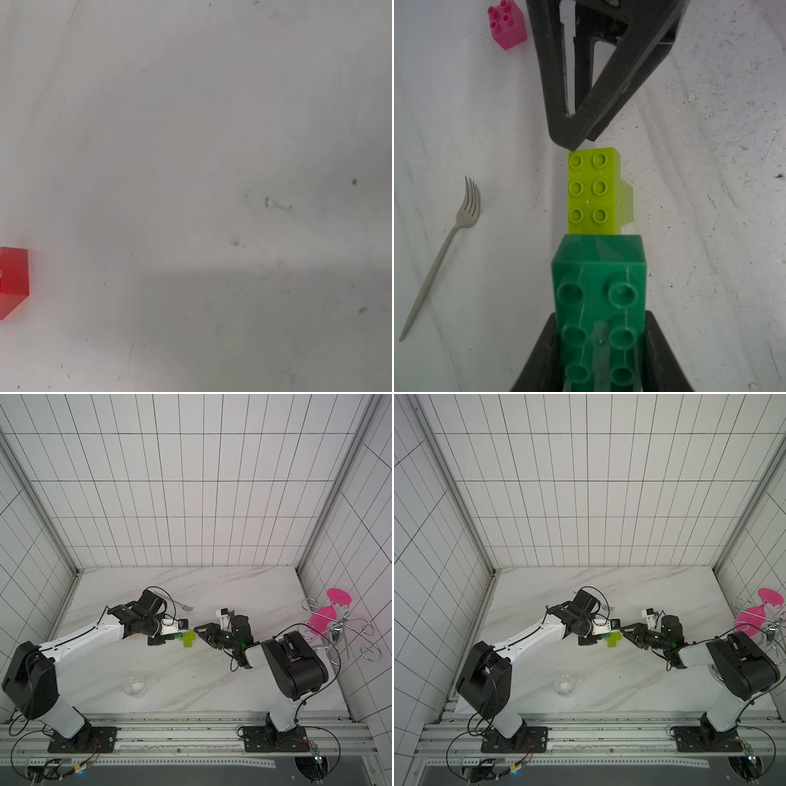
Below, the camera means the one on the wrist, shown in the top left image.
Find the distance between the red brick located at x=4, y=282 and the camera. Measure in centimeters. 31.6
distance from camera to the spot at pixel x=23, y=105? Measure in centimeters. 37.8
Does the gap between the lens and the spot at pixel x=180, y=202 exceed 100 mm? Yes
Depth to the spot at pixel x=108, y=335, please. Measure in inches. 9.2
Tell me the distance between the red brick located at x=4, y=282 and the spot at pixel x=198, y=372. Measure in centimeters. 18.5
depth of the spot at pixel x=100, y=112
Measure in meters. 0.271
